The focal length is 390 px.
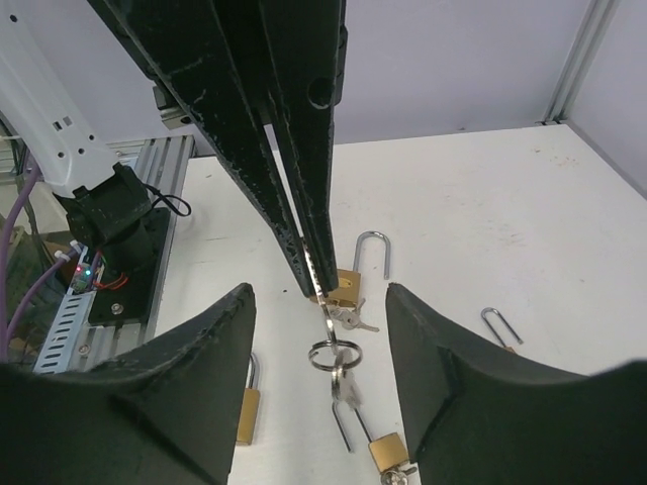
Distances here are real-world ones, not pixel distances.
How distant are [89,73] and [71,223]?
0.358 meters

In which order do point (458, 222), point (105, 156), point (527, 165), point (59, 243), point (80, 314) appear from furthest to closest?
1. point (59, 243)
2. point (527, 165)
3. point (458, 222)
4. point (80, 314)
5. point (105, 156)

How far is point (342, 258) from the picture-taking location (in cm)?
52.5

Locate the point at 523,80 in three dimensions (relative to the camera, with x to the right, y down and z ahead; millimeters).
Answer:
(385, -320, 757)

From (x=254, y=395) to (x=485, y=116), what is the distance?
2.345 ft

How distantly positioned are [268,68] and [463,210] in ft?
1.718

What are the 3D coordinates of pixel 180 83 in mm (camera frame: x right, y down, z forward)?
(-38, -42, 102)

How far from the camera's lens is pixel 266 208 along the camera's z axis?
0.133 metres

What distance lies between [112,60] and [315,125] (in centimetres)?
67.5

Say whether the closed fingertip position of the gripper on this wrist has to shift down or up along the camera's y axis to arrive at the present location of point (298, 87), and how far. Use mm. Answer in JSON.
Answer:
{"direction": "up", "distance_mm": 62}

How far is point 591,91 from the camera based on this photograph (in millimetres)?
720

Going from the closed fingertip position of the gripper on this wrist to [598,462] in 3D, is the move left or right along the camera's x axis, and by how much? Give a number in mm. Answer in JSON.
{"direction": "right", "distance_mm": 30}

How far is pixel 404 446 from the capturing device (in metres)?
0.359

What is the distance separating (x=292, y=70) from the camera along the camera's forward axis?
0.350 ft

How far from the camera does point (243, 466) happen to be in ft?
1.164

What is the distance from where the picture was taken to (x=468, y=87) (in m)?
0.756

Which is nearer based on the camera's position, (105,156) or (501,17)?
(105,156)

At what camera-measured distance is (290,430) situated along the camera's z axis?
37.5cm

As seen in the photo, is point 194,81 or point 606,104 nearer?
point 194,81

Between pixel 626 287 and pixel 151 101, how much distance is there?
77.8 centimetres

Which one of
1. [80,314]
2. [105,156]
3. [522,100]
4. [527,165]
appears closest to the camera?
[105,156]

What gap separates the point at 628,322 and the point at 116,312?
0.596 meters

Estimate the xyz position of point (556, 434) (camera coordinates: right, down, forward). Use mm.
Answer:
(29, 23, 48)

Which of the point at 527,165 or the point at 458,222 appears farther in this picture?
the point at 527,165

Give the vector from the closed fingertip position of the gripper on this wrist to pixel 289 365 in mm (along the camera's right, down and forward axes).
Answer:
(-37, 111, 272)

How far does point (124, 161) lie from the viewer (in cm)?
69.9

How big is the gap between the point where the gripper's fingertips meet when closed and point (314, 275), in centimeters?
0.7
